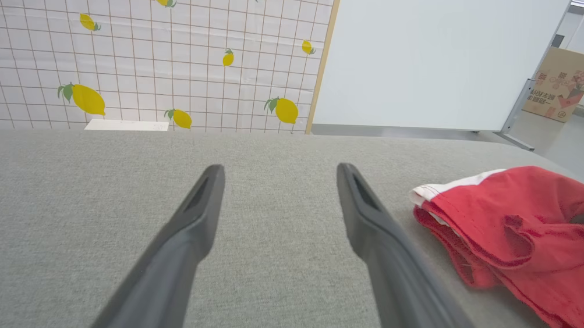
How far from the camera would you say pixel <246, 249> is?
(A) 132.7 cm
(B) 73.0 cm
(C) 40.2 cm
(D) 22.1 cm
D
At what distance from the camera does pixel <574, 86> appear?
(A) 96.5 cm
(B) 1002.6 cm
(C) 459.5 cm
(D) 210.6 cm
D
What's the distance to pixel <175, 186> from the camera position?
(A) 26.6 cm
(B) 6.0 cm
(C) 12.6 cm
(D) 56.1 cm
A
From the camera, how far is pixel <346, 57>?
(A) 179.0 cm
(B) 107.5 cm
B
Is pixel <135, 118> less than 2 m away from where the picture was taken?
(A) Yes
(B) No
A
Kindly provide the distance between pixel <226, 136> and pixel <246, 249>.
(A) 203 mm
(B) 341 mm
A
